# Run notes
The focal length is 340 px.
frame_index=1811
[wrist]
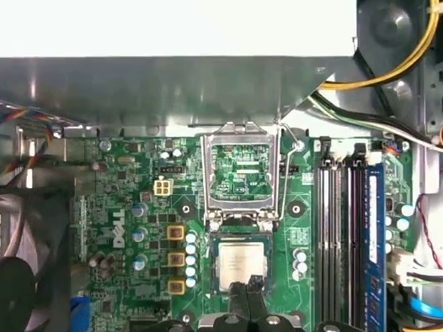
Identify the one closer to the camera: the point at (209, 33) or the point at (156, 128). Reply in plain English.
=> Looks like the point at (209, 33).
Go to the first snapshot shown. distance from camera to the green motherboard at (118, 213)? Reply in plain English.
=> Roughly 22.9 centimeters.
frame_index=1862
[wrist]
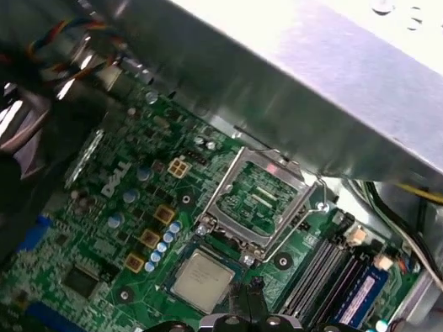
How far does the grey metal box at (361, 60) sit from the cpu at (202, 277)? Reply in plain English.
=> The distance is about 17.3 centimeters.
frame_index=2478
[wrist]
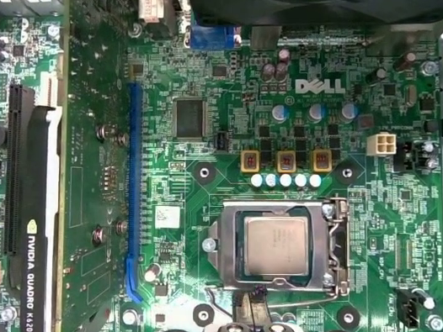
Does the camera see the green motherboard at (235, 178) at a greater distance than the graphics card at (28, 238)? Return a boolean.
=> true
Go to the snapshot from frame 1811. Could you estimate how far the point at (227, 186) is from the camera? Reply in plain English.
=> It's about 22.8 centimeters away.
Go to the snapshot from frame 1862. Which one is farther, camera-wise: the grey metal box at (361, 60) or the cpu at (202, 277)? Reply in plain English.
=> Probably the cpu.
